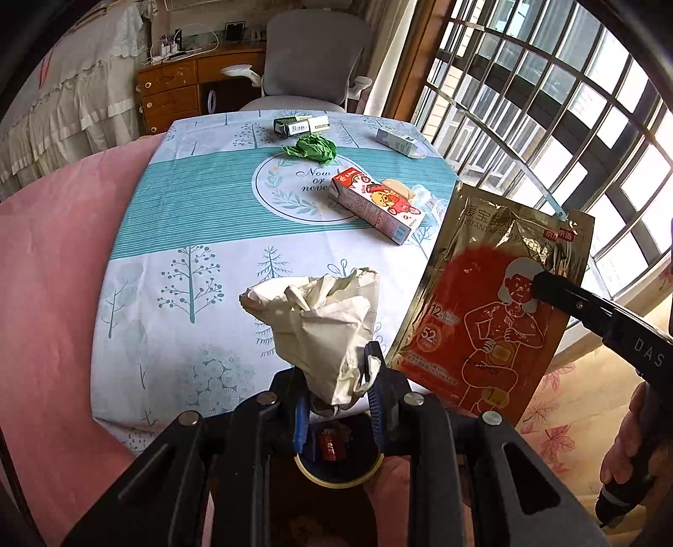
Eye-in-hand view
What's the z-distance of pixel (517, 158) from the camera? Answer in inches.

~23.1 inches

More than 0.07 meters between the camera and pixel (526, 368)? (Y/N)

Y

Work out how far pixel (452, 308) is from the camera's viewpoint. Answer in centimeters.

~17.1 centimeters

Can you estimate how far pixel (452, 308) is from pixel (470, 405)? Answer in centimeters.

~7.4 centimeters

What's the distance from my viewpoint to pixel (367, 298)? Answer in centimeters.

~11.4 centimeters

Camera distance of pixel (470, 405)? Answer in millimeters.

~155 millimeters

